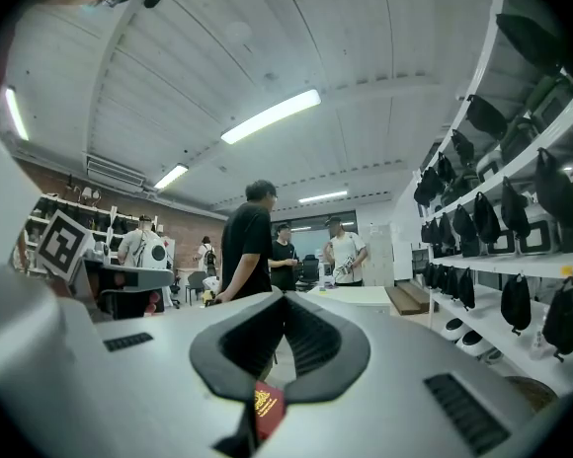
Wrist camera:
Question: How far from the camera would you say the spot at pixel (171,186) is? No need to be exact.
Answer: 129 in, roughly.

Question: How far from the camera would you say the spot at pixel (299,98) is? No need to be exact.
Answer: 42 in, roughly.

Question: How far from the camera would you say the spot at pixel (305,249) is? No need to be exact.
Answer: 203 in, roughly.

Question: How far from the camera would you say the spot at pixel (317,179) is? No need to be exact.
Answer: 133 in, roughly.

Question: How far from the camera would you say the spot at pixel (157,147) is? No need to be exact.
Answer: 74 in, roughly.

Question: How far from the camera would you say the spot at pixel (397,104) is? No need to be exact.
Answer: 50 in, roughly.

